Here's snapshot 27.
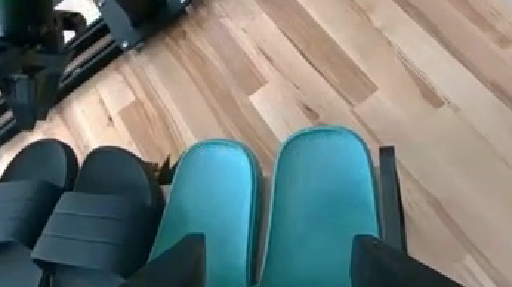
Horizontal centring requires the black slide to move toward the right.
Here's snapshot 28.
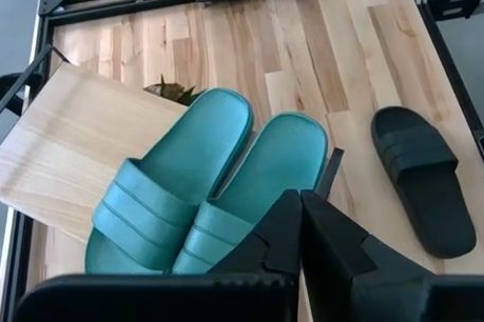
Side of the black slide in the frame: right.
